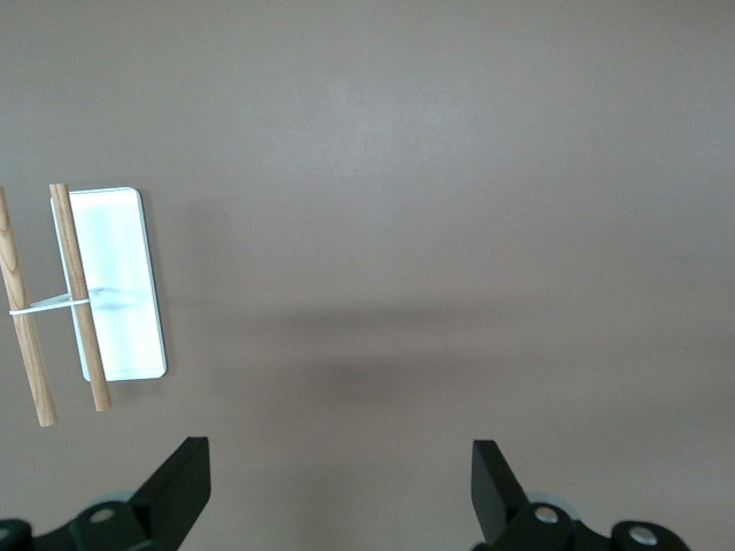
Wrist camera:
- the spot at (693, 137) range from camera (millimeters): 512
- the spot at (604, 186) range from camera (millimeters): 525
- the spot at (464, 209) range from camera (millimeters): 534
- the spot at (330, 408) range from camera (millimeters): 585
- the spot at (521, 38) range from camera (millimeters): 498
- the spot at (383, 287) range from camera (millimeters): 554
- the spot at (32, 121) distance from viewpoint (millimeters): 526
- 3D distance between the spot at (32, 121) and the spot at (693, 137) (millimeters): 778
